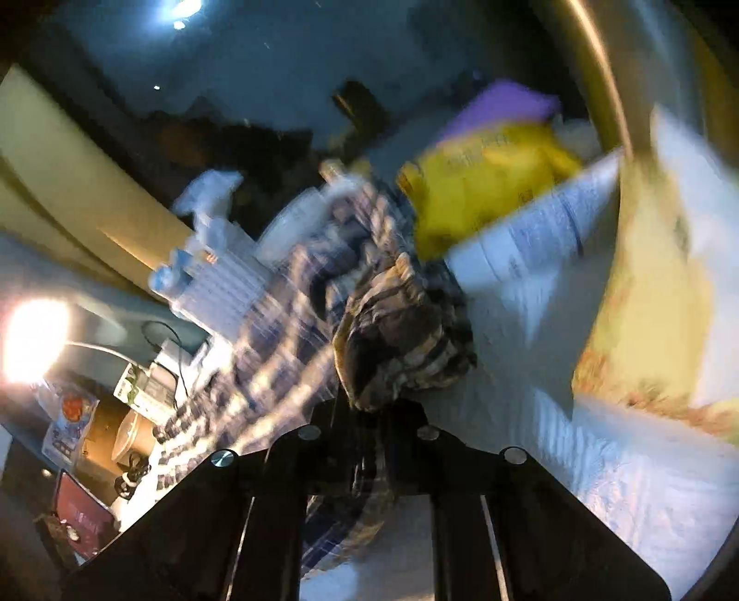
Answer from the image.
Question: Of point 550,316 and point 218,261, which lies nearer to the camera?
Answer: It looks like point 550,316 is nearer.

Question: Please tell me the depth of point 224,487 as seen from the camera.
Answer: That's 5.9 cm.

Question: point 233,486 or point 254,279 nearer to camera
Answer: Point 233,486.

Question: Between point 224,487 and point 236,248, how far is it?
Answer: Roughly 27.1 cm in a straight line.

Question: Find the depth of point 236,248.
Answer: Maybe 28.4 cm.

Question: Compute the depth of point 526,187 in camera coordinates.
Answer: Depth: 14.3 cm.

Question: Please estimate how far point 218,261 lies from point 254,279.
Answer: I'd say 4.4 cm.

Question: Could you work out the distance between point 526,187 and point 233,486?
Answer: Roughly 19.9 cm.

